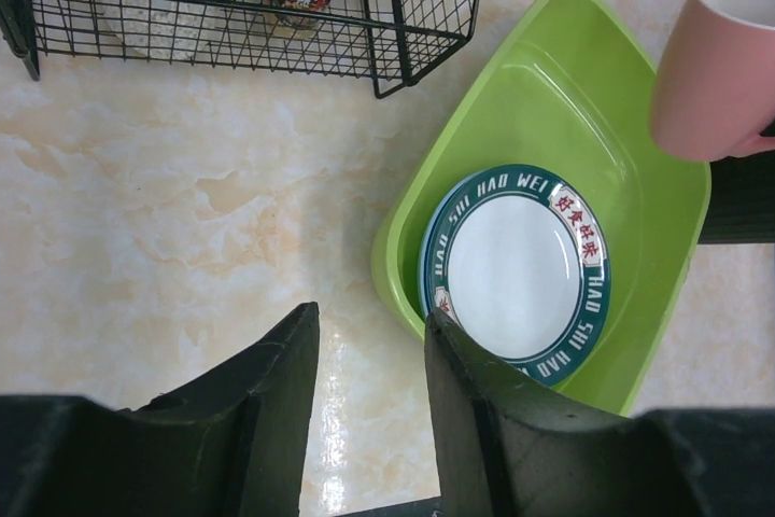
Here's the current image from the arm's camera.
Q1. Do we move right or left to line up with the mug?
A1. right

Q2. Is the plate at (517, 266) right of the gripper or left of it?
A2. right

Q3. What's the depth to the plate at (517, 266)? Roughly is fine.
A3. about 43 centimetres

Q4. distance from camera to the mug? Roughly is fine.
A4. about 26 centimetres

